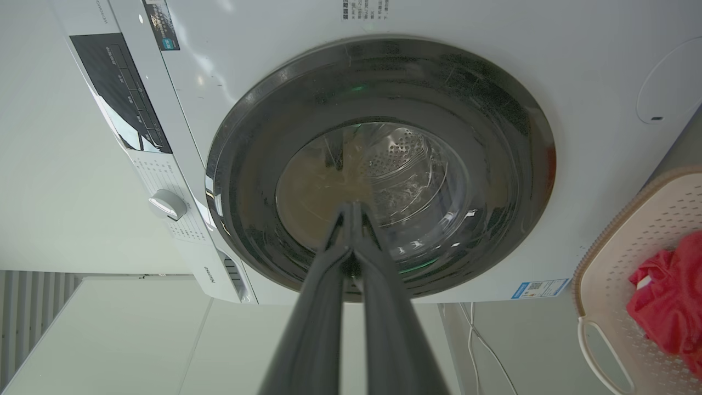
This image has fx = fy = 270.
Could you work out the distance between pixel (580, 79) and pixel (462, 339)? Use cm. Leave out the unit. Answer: 128.4
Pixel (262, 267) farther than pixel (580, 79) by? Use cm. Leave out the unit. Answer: 15.4
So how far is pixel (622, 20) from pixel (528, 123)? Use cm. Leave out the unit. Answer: 15.5
